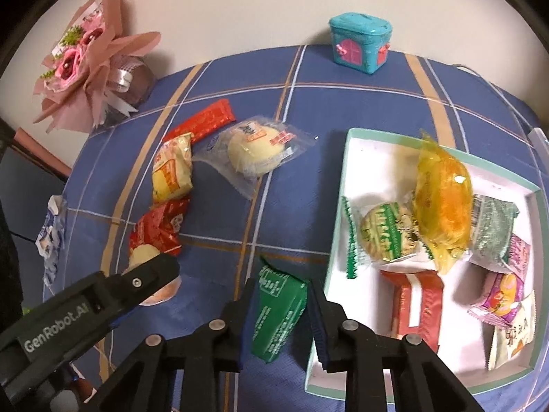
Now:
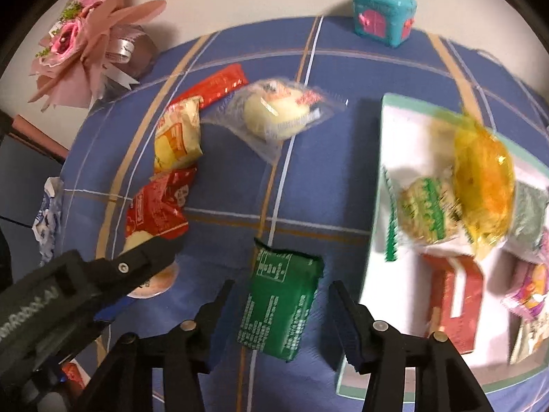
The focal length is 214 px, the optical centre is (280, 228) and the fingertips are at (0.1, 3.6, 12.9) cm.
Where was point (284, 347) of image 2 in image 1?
[266, 350]
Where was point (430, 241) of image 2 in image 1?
[386, 260]
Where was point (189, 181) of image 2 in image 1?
[183, 210]
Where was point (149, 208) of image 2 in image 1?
[149, 233]
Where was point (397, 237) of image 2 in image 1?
[357, 257]
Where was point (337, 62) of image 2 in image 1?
[315, 94]
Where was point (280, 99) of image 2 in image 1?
[257, 139]
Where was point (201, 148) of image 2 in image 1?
[192, 182]
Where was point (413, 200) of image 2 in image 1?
[370, 225]
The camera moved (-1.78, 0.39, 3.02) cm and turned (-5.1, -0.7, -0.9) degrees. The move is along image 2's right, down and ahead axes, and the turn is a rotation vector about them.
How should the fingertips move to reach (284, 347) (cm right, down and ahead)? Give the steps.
Same point in image 1: (266, 350)
Lens distortion: too large to triangulate
Estimated depth ≈ 11.7 cm
Right of the camera ≈ 0.3 cm
Down from the camera ≈ 7.3 cm
Offset = (right, down, depth) − fingertips = (0.3, 7.3, 11.7) − (0.1, 3.6, 12.9) = (0.2, 3.7, -1.2) cm
Is that point where the fingertips would close? no
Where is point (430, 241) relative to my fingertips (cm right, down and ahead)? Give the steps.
Same point in image 1: (386, 260)
Lens distortion: too large to triangulate
Estimated depth ≈ 11.6 cm
Right of the camera ≈ 9.9 cm
Down from the camera ≈ 0.9 cm
Offset = (right, down, depth) − fingertips = (9.9, 0.9, 11.6) − (0.1, 3.6, 12.9) = (9.8, -2.7, -1.3) cm
Is that point where the fingertips would close? no
